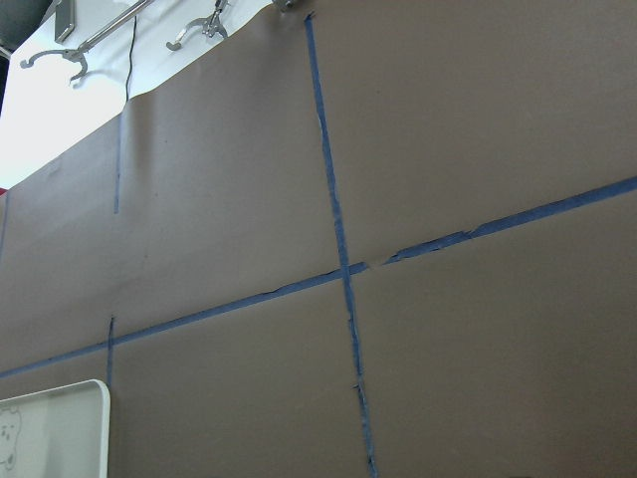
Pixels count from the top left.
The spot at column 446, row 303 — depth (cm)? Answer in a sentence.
The depth of the spot at column 446, row 303 is 40.5 centimeters.
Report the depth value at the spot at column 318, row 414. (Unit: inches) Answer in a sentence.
The camera sees the spot at column 318, row 414 at a depth of 17.7 inches.
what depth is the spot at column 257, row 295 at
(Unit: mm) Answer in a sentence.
The camera sees the spot at column 257, row 295 at a depth of 531 millimeters.
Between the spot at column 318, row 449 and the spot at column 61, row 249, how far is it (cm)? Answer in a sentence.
The estimated distance from the spot at column 318, row 449 to the spot at column 61, row 249 is 61.5 centimeters.
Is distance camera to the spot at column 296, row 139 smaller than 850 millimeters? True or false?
True
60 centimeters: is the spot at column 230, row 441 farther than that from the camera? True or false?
False
